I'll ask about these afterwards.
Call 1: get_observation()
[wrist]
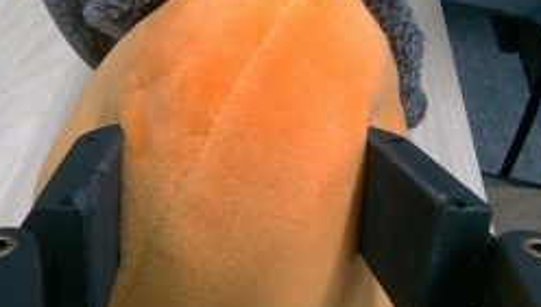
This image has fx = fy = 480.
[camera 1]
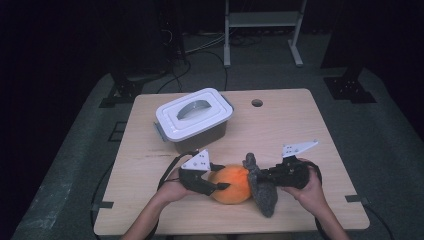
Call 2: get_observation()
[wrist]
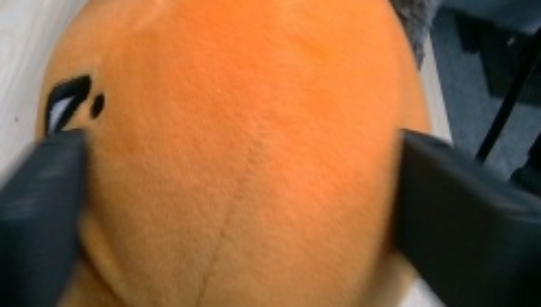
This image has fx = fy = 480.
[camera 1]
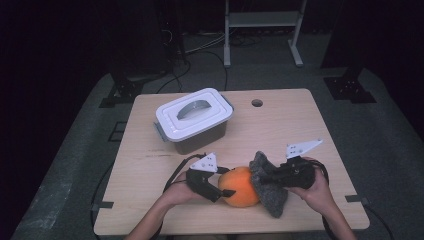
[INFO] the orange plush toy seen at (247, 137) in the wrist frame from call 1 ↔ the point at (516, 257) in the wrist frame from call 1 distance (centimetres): 4
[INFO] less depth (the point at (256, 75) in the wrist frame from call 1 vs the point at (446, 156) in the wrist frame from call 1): point at (256, 75) in the wrist frame from call 1
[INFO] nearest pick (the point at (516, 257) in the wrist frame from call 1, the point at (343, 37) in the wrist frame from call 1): point at (516, 257) in the wrist frame from call 1
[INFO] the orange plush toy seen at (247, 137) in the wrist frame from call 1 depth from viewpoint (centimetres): 8
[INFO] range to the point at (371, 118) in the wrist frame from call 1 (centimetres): 10
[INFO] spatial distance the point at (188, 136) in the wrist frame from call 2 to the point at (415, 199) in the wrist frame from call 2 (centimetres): 4
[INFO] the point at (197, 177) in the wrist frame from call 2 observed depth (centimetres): 8
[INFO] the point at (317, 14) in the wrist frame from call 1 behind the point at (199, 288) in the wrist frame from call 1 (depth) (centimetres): 2
